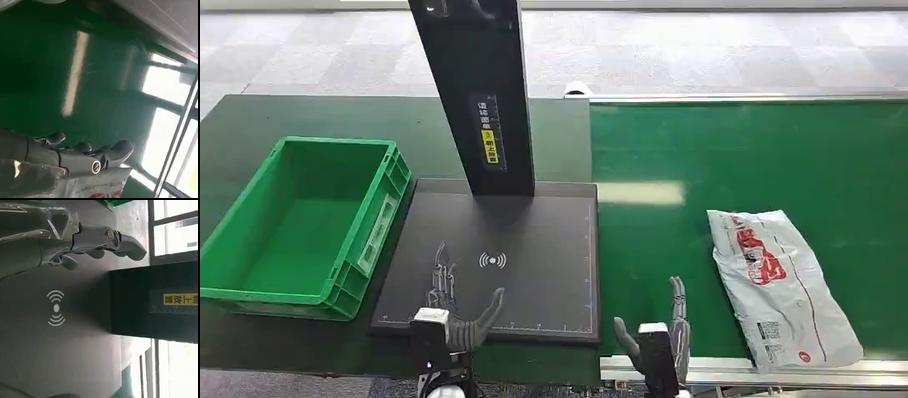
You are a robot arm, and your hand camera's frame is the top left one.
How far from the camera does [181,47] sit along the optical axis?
0.303 m

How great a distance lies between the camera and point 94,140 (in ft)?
1.171

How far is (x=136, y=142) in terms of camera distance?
0.477 m

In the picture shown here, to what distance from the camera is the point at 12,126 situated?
228mm

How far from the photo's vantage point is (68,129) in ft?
0.982

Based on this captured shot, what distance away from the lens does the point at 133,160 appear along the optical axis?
50.0 centimetres
